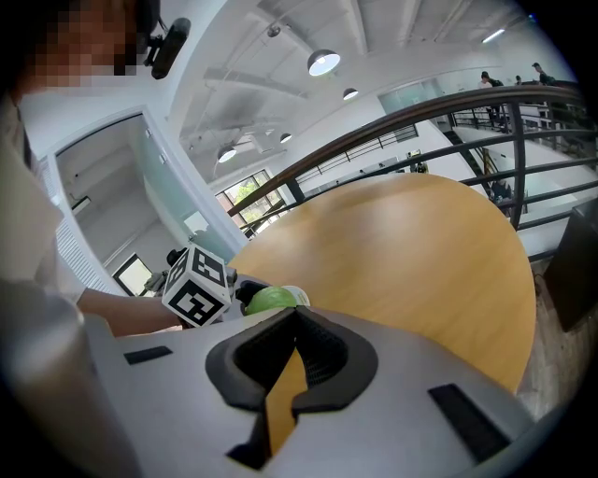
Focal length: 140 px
> Estimate the camera's range to the cabbage at 271,299. I need it in millimetres. Tell me briefly.
The camera is 222 mm from the cabbage at 271,299.
> Is the separation between point 233,200 and the camera under 12000 mm? Reply YES or NO.
YES.
> distance camera point 377,261
I need it in millimetres. Tell me briefly.
That's 235 mm.
